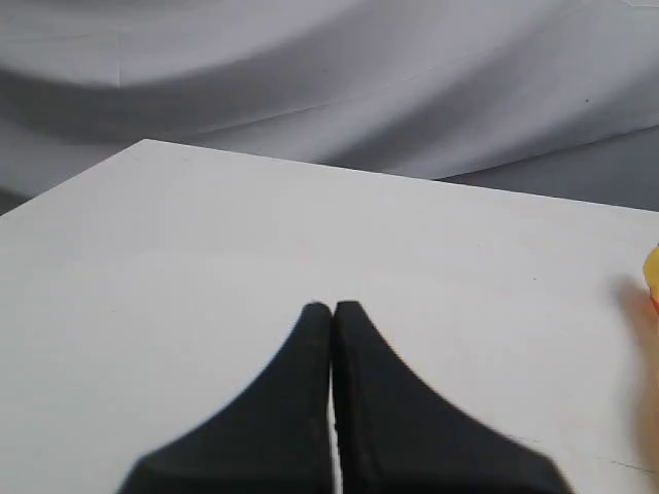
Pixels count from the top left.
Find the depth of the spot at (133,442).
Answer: I'd estimate 32.0 centimetres.
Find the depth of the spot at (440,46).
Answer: I'd estimate 87.1 centimetres.
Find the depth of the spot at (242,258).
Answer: I'd estimate 51.5 centimetres.
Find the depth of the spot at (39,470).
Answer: I'd estimate 29.9 centimetres.
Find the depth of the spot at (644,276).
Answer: I'd estimate 52.1 centimetres.
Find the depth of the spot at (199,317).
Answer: I'd estimate 43.0 centimetres.
